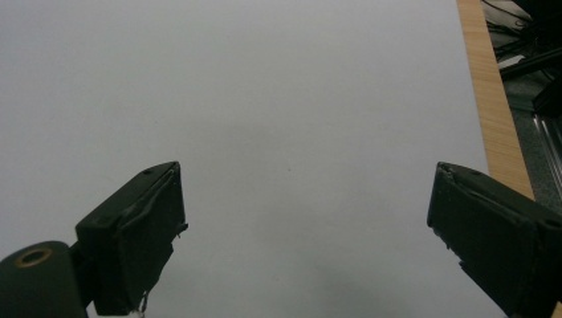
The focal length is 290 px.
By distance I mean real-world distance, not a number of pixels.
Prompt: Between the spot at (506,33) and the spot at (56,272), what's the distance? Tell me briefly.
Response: I'd say 188 centimeters.

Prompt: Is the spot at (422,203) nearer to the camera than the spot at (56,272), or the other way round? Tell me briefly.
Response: The spot at (56,272) sits closer.

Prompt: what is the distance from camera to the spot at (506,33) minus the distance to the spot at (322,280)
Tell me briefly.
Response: The gap is 126 centimeters.

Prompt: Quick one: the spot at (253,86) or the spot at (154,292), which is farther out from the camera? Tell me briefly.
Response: The spot at (253,86) is further away.

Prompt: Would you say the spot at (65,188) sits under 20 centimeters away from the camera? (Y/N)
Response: Y.

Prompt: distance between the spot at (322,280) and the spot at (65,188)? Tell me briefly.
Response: It comes to 14 centimeters.

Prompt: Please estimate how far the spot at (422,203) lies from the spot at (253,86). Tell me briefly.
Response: Best guess: 13 centimeters.

